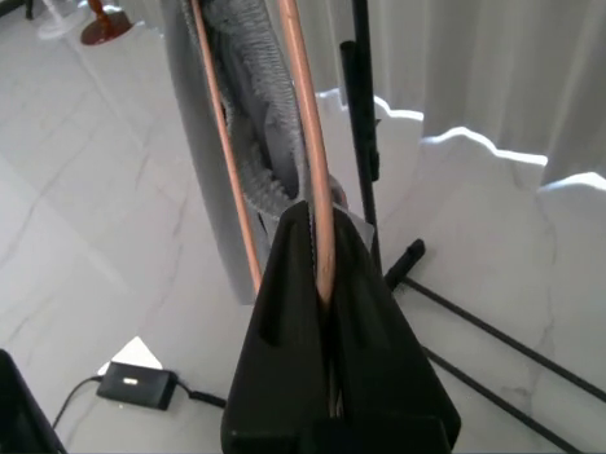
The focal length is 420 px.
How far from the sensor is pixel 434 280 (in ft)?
3.901

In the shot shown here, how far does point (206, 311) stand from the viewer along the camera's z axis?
1.244 m

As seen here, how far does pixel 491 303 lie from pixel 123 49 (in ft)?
7.977

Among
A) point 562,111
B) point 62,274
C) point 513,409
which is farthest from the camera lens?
point 62,274

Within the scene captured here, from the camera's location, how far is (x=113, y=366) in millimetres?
1126

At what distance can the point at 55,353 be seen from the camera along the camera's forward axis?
121.6 cm

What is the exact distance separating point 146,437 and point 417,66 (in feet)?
4.528

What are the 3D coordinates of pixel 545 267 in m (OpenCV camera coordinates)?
(0.646, 0.107, 1.149)

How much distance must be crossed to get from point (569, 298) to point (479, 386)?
33.4 cm

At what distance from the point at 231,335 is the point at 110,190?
2.880 feet

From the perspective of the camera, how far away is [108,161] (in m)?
1.784

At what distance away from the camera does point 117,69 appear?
2314 millimetres

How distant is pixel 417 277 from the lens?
120.3 cm

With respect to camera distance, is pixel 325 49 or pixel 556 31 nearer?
pixel 556 31

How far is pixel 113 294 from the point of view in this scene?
1.329m

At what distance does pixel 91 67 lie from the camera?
7.803 feet

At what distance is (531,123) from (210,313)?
1.114 meters

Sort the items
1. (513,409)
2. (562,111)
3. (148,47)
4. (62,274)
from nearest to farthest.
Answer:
(513,409)
(562,111)
(62,274)
(148,47)

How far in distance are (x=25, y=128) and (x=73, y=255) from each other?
105.7 cm

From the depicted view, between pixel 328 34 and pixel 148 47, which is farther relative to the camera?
pixel 148 47

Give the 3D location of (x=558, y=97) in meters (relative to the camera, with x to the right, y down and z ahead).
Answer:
(0.692, -0.352, 1.168)

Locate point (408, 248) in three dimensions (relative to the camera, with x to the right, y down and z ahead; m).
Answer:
(0.301, 0.063, 1.221)
